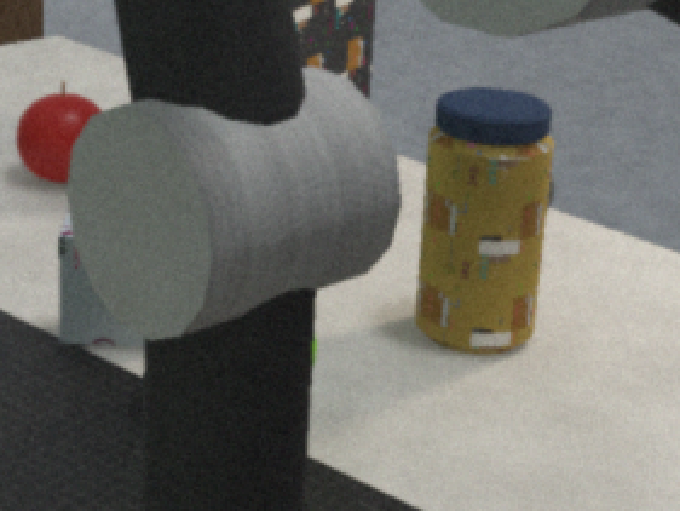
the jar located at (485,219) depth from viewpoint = 81.2 centimeters
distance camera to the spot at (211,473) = 52.9 centimeters
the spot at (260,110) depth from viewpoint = 49.1 centimeters
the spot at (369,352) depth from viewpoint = 84.3 centimeters
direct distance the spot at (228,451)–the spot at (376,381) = 29.1 centimeters
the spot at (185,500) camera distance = 53.7 centimeters
